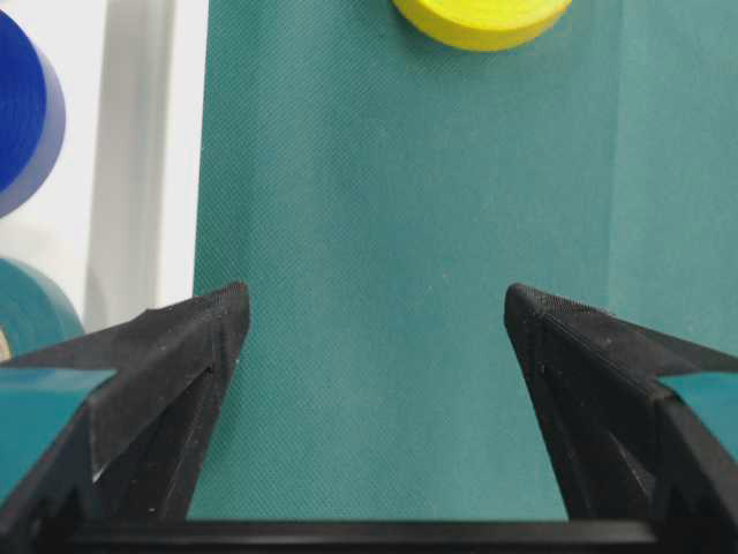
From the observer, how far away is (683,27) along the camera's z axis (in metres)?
0.262

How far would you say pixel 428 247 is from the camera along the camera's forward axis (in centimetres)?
24.9

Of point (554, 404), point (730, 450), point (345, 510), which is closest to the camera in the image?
point (730, 450)

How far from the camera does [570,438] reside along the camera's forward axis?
0.435ft

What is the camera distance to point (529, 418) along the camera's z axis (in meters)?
0.246

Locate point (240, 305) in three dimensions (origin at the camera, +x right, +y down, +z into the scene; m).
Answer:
(-0.025, 0.007, 0.161)

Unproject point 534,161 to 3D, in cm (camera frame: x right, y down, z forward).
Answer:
(6.2, -3.9, 25.5)

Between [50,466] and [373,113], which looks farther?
[373,113]

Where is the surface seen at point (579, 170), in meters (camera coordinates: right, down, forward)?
(0.078, -0.035, 0.255)

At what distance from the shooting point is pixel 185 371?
125 millimetres

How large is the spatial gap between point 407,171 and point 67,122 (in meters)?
0.115

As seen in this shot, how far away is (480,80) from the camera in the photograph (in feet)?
0.840

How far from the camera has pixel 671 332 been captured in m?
0.252

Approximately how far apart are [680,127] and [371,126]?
0.110 meters

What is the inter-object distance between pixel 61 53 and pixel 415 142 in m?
0.123

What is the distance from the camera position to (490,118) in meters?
0.255

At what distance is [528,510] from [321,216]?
0.120m

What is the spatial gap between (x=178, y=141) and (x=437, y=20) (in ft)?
0.317

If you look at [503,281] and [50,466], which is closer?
[50,466]

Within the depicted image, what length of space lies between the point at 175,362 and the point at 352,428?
13.0cm

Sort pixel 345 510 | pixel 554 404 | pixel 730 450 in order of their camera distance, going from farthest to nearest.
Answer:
pixel 345 510, pixel 554 404, pixel 730 450

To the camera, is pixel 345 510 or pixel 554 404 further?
pixel 345 510

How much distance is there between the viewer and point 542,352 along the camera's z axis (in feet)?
0.467
